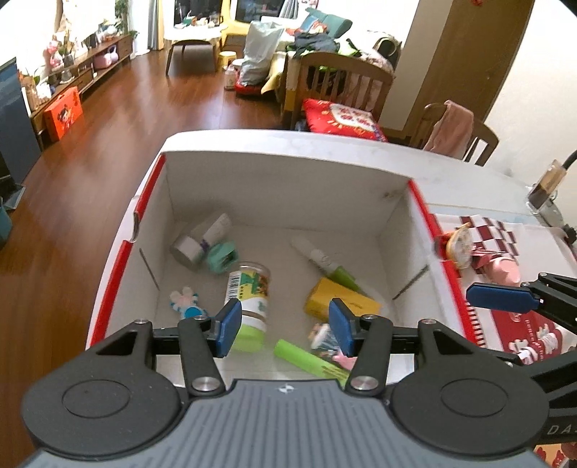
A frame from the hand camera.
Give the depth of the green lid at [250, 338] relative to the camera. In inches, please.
8.3 inches.
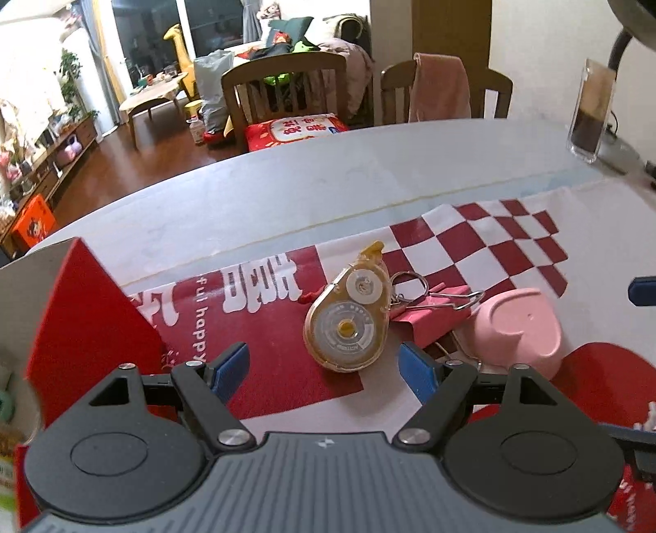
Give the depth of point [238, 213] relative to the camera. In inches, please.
11.5 inches.
